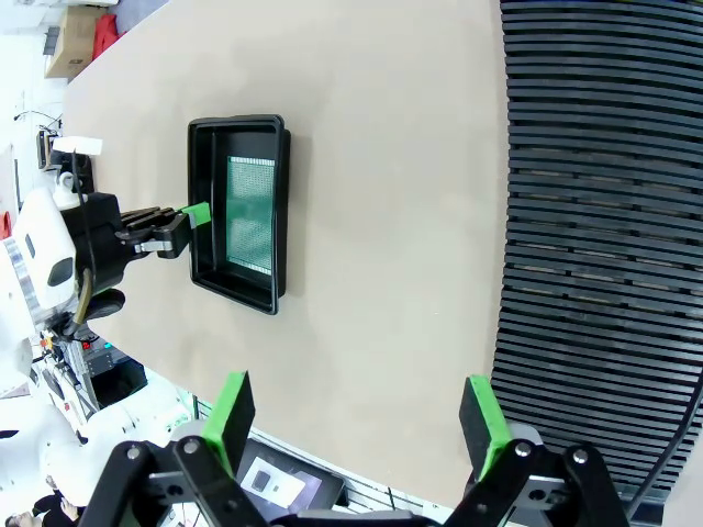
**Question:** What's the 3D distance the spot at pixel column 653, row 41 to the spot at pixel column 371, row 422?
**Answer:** 16.0in

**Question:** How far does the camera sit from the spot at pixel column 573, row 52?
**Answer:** 7.5in

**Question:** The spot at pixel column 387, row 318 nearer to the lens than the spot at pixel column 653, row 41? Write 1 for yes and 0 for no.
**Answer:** 0

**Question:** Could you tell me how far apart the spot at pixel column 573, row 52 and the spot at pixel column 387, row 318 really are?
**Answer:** 10.2in

